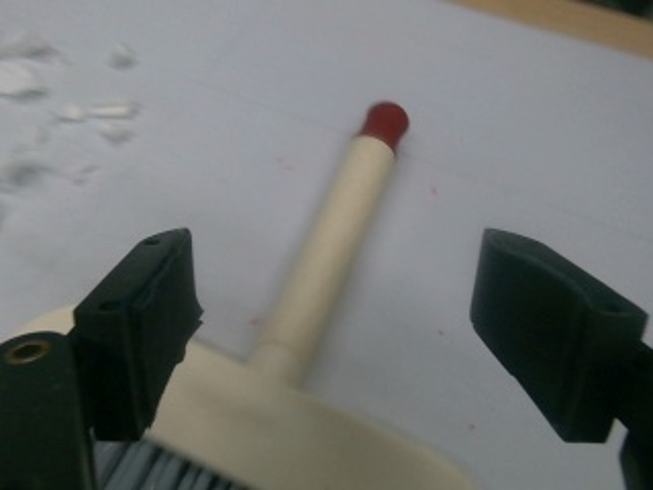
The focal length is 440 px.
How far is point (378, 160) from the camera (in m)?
0.209
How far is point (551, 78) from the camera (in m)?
0.268
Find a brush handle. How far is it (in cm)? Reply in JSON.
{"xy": [282, 354], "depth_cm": 16.2}
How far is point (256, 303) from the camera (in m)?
0.177
